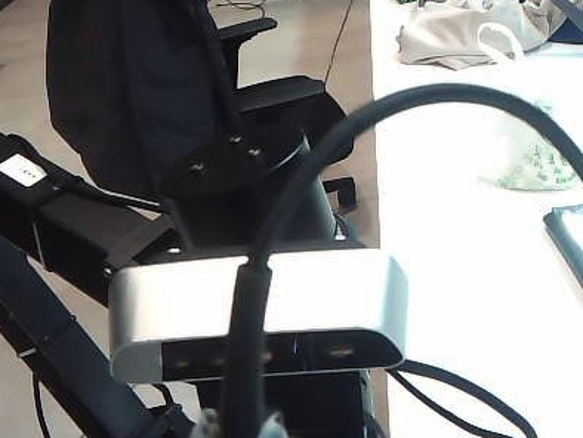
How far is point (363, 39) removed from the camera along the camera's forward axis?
11.525 feet

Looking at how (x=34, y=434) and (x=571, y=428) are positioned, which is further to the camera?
(x=34, y=434)

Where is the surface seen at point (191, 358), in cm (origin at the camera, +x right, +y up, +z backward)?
(-2.5, -3.5, -17.2)

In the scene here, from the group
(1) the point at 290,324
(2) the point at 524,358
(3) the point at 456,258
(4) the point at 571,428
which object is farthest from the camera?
(3) the point at 456,258

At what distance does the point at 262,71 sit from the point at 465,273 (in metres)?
2.75

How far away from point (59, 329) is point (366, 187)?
1.94 metres

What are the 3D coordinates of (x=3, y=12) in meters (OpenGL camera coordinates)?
(-2.223, 1.596, -5.164)

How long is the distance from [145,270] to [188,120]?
4.600 ft

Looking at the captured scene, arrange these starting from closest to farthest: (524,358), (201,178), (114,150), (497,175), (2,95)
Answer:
(201,178)
(524,358)
(497,175)
(114,150)
(2,95)

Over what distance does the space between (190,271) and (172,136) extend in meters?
1.41

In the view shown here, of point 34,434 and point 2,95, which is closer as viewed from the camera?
point 34,434

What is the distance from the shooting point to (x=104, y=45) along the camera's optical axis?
1.51 metres

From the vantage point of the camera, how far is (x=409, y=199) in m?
0.94

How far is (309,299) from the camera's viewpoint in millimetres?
168

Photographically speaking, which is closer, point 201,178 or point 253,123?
point 201,178

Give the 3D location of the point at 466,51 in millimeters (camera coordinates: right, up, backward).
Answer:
(328, 314, -1239)

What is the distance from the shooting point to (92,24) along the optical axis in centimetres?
151.8

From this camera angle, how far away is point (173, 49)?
4.866 feet

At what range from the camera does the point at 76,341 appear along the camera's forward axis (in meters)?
0.49

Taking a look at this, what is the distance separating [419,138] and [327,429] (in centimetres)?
89.5

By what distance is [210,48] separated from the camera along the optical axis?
4.881 ft

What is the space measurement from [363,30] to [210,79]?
89.81 inches

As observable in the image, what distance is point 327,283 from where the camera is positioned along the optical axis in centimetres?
16.9
